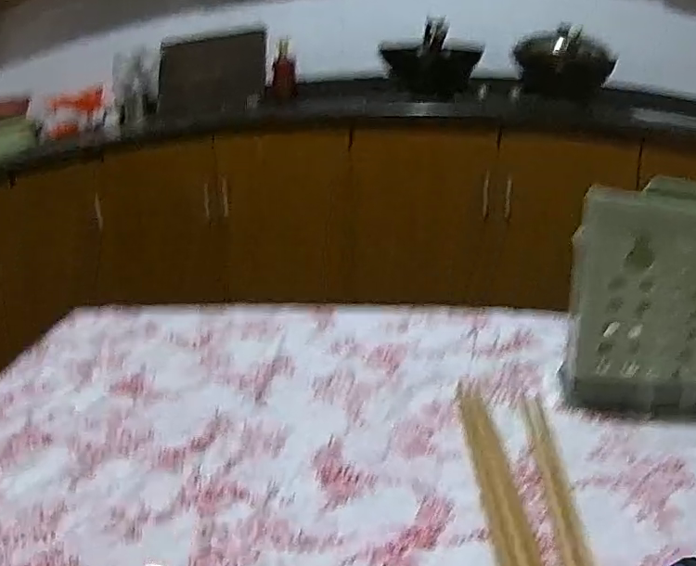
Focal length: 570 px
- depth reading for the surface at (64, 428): 0.35 m
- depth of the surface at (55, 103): 2.00 m
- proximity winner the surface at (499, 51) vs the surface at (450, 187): the surface at (450, 187)
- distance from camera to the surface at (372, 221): 1.51 m
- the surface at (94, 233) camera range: 1.65 m
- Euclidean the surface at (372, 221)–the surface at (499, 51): 0.82 m
